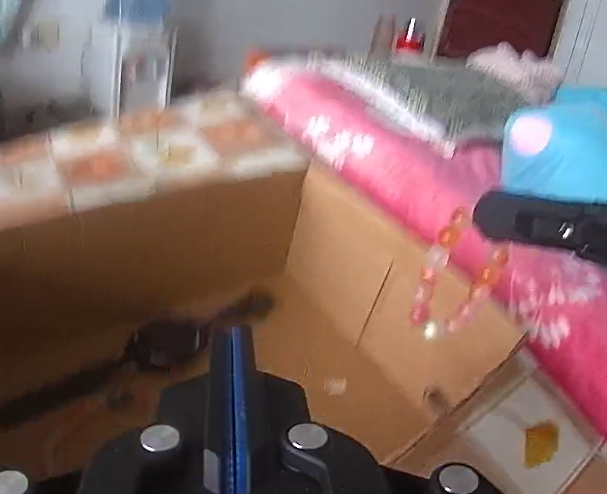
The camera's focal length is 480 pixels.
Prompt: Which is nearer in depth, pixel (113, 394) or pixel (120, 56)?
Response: pixel (113, 394)

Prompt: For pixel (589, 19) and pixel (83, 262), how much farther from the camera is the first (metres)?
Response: 1.800

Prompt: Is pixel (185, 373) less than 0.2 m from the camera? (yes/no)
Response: no

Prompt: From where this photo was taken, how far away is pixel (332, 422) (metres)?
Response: 0.319

